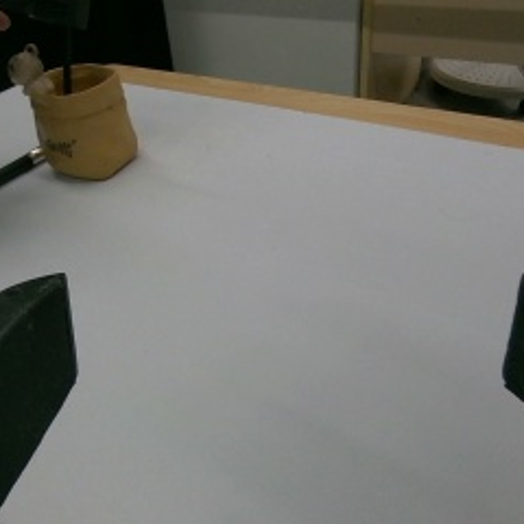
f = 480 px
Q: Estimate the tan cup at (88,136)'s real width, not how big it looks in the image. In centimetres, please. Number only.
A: 7.7
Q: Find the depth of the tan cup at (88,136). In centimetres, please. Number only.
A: 38.3
